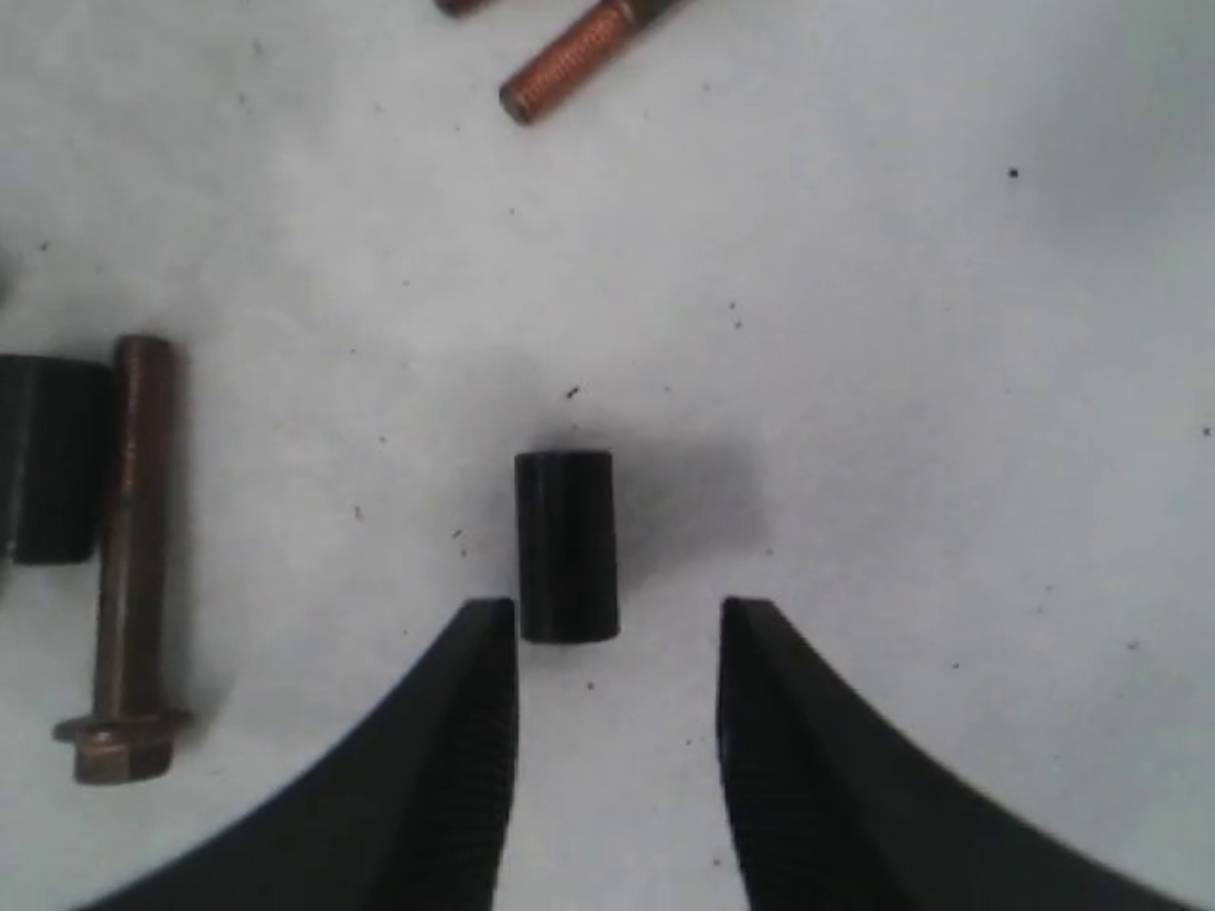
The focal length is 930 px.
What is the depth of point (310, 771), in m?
0.08
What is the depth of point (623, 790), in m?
0.17
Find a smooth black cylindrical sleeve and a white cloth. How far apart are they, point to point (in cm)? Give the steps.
Smooth black cylindrical sleeve: at (566, 543), depth ≈ 15.9 cm
White cloth: at (912, 342), depth ≈ 19.2 cm
Gap in the image plane ≈ 7.8 cm
Depth gap = 19.2 − 15.9 = 3.3 cm
Distance = √(gap in the image plane² + depth gap²) = √(7.8² + 3.3²) = 8.5 cm
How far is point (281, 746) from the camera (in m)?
0.16
